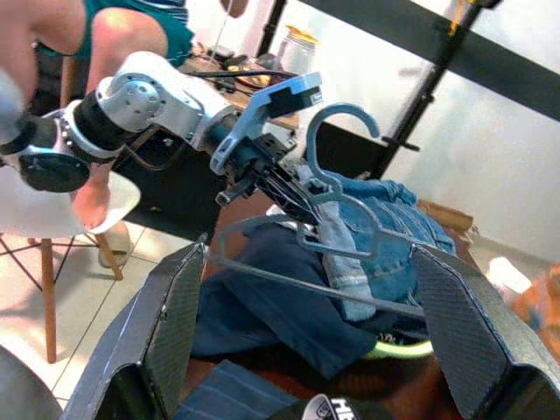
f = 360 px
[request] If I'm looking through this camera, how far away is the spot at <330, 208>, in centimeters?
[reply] 49.4 cm
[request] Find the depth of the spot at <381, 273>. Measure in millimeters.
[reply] 458 mm
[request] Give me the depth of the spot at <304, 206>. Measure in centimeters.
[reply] 35.9 cm
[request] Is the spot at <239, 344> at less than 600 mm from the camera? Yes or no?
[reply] yes
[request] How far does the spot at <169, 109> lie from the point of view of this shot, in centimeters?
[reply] 34.5 cm
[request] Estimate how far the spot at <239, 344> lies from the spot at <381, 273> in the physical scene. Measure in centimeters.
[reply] 19.8 cm
